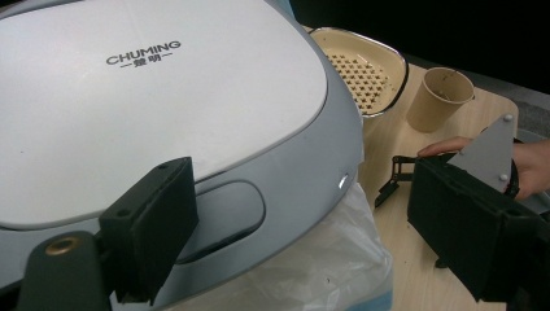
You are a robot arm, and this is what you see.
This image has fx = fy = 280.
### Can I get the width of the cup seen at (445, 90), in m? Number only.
0.066

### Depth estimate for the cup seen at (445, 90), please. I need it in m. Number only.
0.442

